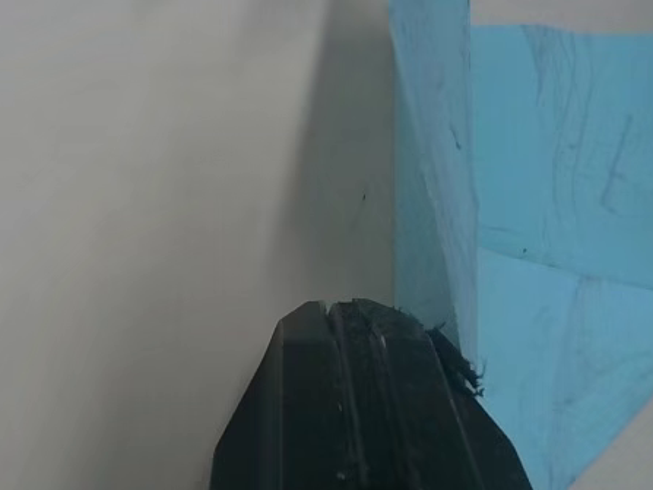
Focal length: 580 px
Of the two, the surface at (298,2) and the surface at (548,104), which is closest to the camera? Reply in plain English. Should be the surface at (548,104).
Depth check: is the surface at (202,275) in front of the surface at (253,87) from the camera's point of view? Answer yes or no. yes
Report the depth value at the surface at (623,243). Measure in centimeters. Reply in plain English. Roughly 11.5 cm from the viewpoint.
camera to the surface at (246,262) distance pls
Measure in centimeters. Reply in plain English. 11.9 cm.
Depth estimate for the surface at (196,221), please. Measure in centimeters. Reply in plain English. Approximately 12.3 cm.
What's the length of the vector from the surface at (246,262) to the surface at (623,243), in centimeters? Reply in plain English. Estimated: 7.5 cm.
